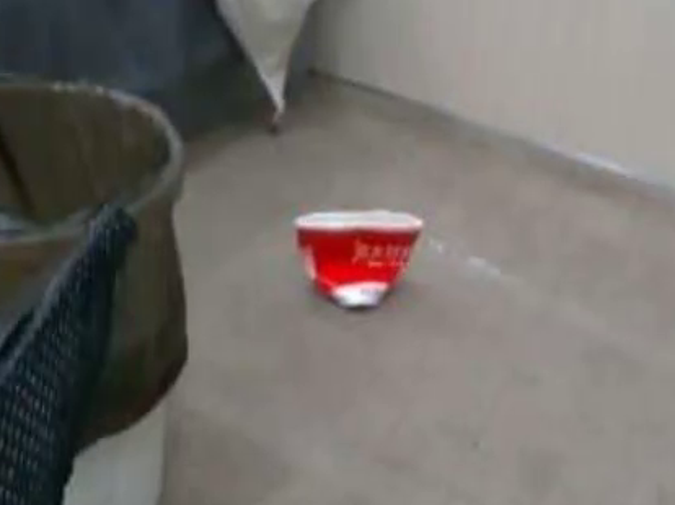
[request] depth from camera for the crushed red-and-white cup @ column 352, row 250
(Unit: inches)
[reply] 38.6
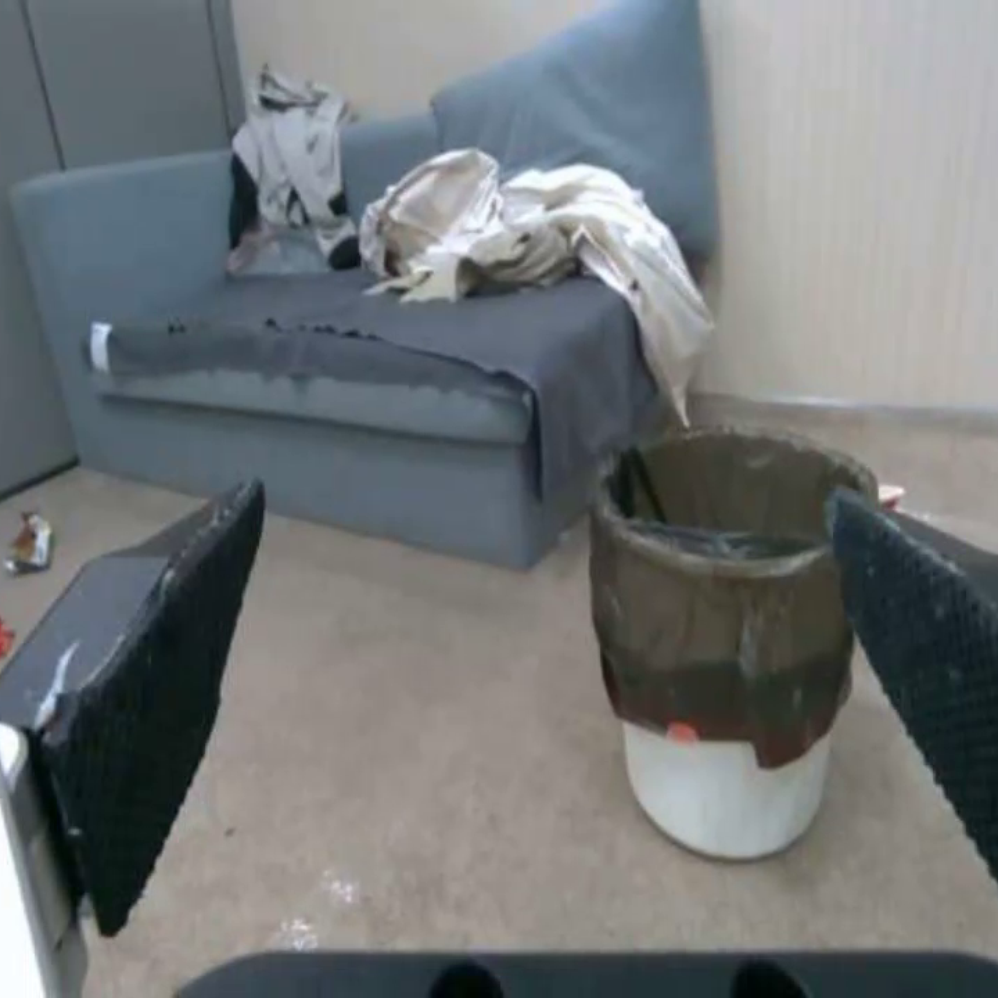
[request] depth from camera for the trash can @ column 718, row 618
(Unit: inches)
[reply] 21.3
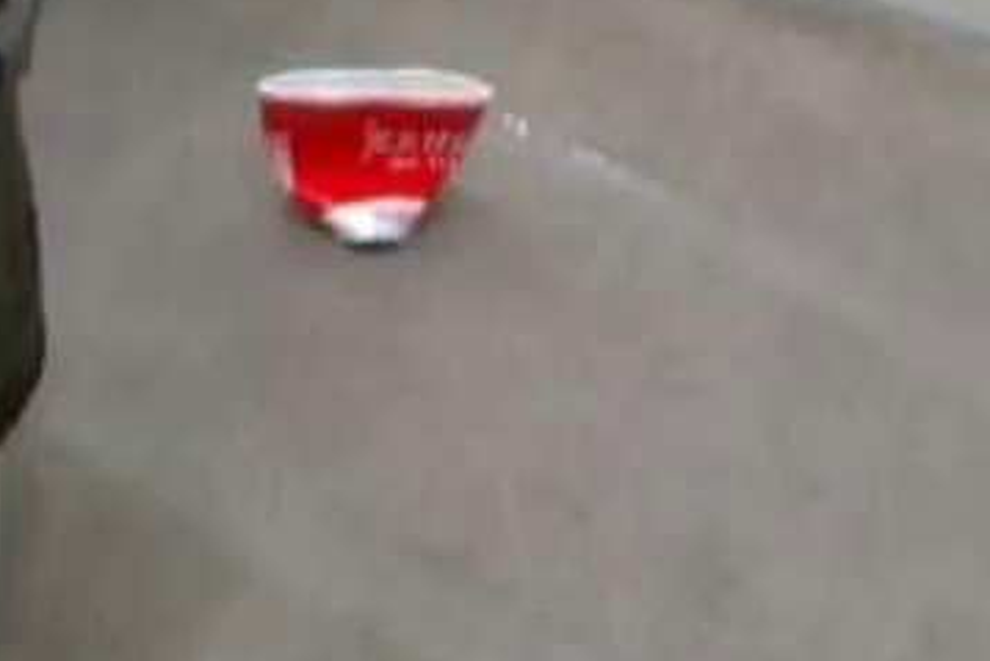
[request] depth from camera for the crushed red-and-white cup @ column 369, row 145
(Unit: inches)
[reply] 35.8
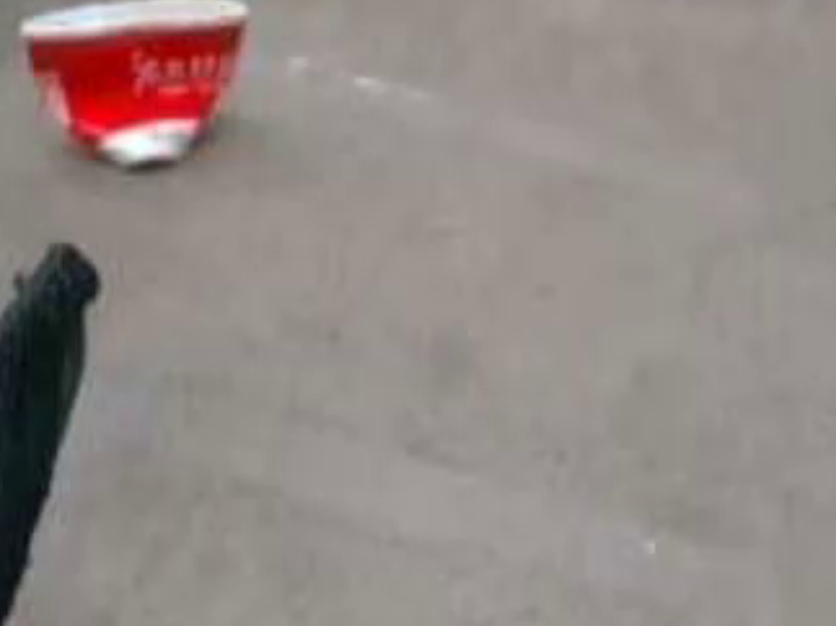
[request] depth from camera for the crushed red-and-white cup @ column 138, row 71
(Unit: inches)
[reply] 36.1
